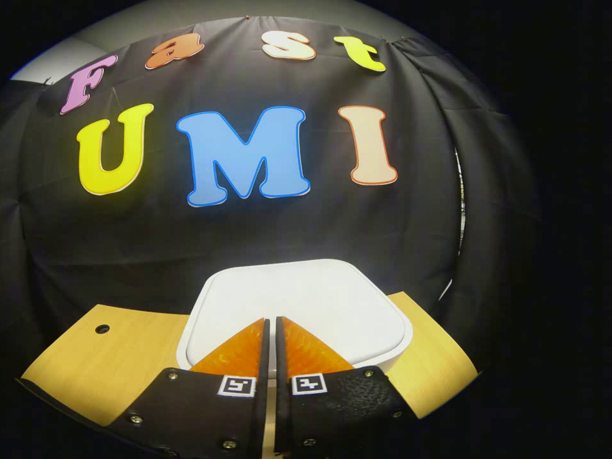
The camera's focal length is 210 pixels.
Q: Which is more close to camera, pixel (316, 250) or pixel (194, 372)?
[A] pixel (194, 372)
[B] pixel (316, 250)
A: A
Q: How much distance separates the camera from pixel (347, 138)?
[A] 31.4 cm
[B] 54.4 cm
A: B
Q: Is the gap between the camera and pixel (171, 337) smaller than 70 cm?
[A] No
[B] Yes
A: B
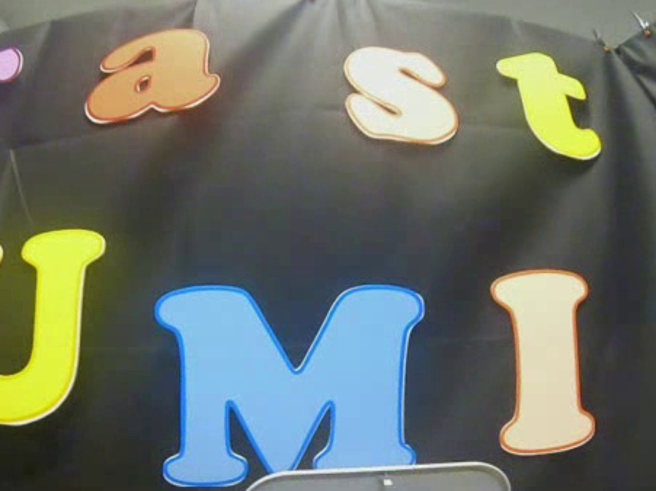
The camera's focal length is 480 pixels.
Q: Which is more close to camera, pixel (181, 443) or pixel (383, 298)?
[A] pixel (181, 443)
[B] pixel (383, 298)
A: A
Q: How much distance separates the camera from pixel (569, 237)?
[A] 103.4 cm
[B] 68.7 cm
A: B
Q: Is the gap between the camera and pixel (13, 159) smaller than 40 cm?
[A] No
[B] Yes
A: A
